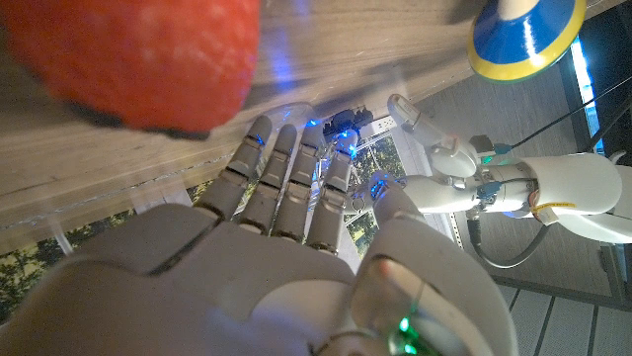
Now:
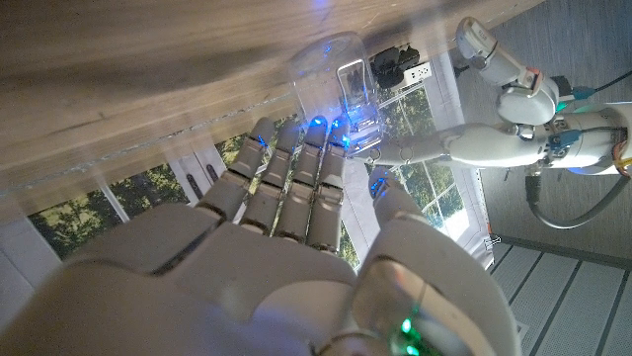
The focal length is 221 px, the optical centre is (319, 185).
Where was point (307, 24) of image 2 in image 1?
[254, 104]
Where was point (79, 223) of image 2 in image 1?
[22, 276]
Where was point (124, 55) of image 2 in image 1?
[78, 137]
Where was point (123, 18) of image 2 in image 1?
[75, 116]
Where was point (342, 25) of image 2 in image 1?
[288, 101]
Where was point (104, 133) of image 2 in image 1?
[58, 191]
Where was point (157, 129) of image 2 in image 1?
[118, 182]
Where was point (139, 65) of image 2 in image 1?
[93, 141]
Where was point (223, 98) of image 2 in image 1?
[186, 155]
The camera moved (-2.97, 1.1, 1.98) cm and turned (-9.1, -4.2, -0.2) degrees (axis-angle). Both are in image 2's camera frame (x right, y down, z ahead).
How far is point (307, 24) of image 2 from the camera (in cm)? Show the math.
Same point in image 1: (254, 104)
Lens distortion: small, but non-square pixels can throw off triangulation
Estimated depth ≈ 14.0 cm
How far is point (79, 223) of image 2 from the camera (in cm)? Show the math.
Same point in image 1: (22, 276)
Lens distortion: small, but non-square pixels can throw off triangulation
Estimated depth ≈ 41.9 cm
